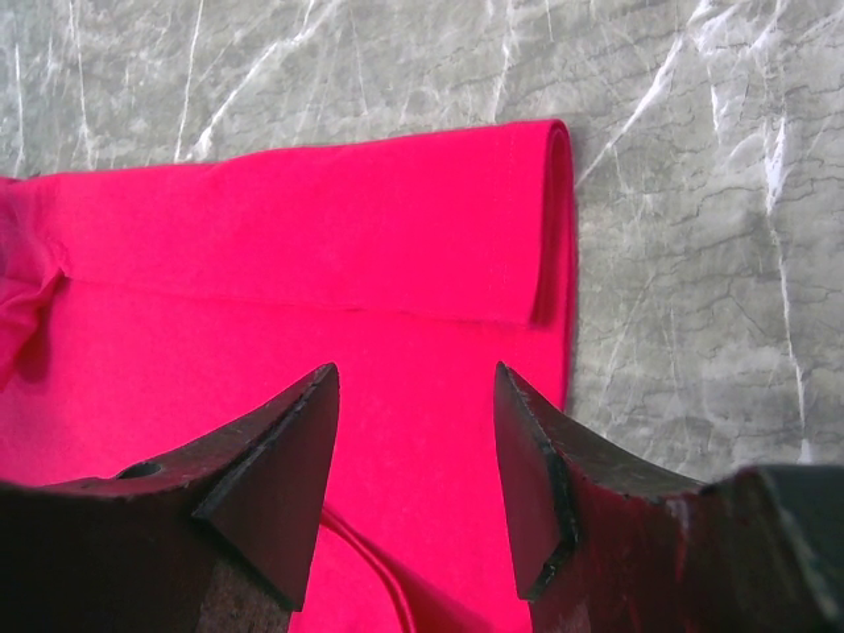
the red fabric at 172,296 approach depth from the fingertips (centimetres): 14.9
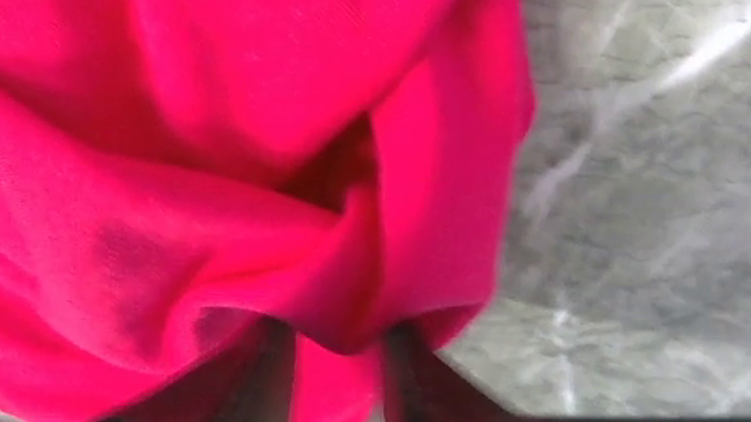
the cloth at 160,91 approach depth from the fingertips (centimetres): 3.5
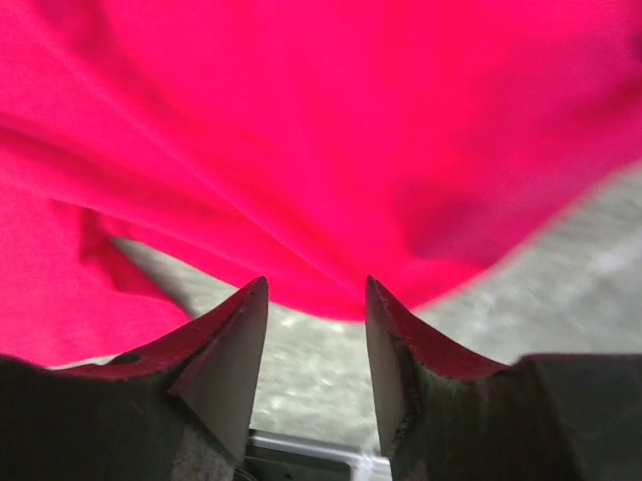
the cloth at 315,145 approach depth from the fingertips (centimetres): 7.9
